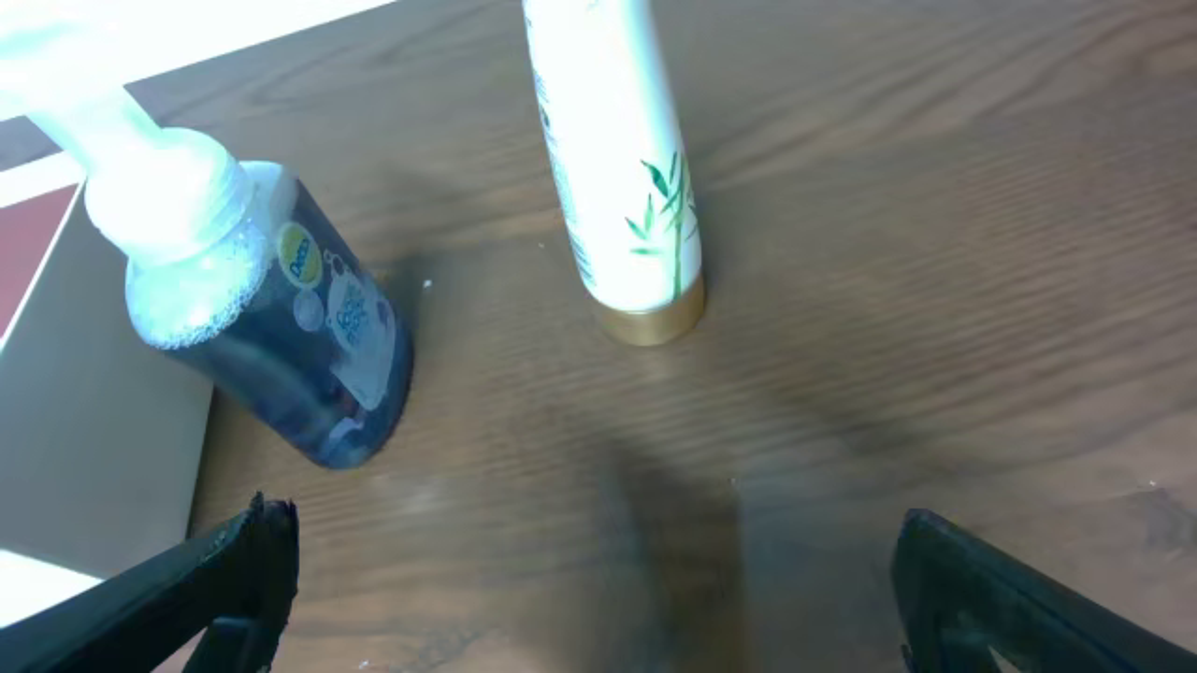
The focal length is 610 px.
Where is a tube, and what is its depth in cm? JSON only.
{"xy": [618, 169], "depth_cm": 18.3}
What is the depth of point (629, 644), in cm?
18.8
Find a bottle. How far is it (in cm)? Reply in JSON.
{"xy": [281, 318], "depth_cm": 19.7}
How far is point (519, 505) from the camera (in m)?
0.22
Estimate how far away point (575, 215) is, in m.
0.20
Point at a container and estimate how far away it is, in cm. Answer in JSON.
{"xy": [57, 430], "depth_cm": 20.9}
